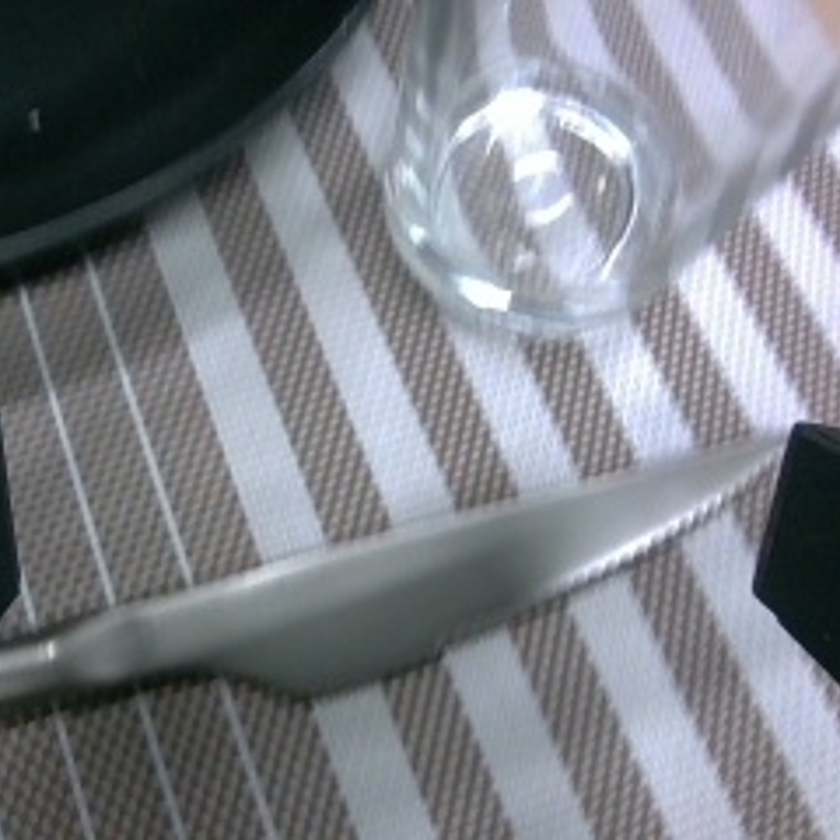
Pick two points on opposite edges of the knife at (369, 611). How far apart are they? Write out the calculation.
Real size ≈ 2.2 cm
Endpoints: (350, 542), (387, 674)
Apparent size = √((387 - 350)² + (674 - 542)²) = 137 px
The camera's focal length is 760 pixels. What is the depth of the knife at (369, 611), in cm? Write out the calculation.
Depth = focal length × real size / apparent size = 760 × 2.2 / 137 = 12.2 cm
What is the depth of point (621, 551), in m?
0.127
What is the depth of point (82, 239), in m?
0.142
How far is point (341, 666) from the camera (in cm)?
12.0
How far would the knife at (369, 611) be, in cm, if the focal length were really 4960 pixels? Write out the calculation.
Depth = focal length × real size / apparent size = 4960 × 2.2 / 137 = 79.6 cm
